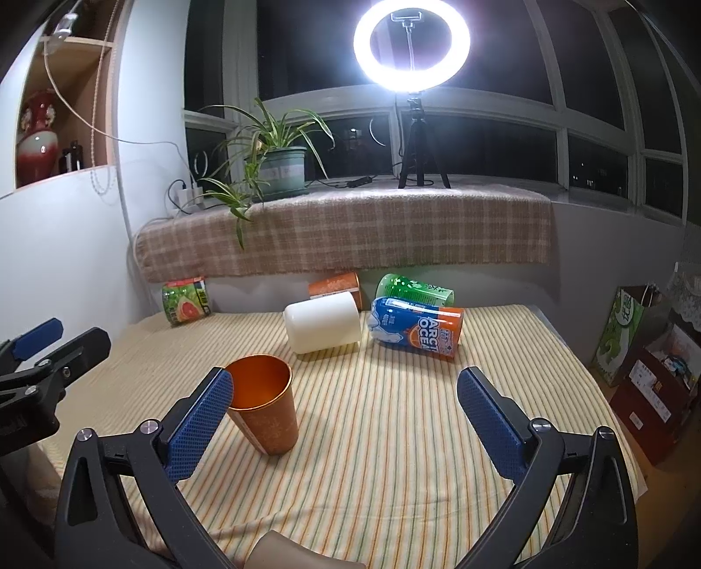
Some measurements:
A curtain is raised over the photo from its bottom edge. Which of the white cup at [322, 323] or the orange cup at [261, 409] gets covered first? the orange cup
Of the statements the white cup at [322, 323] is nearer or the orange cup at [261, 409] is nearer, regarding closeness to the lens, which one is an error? the white cup is nearer
